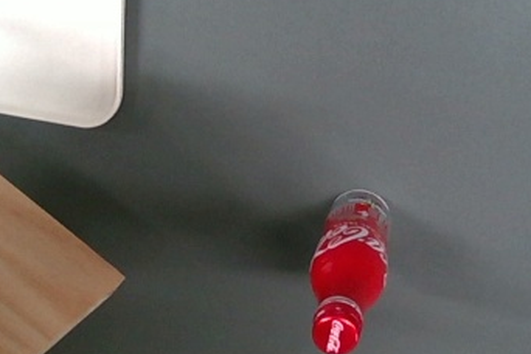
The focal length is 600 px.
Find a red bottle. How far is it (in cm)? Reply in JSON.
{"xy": [348, 269], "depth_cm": 37.9}
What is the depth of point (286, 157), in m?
0.501
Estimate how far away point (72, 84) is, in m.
0.495
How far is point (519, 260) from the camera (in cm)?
51.0
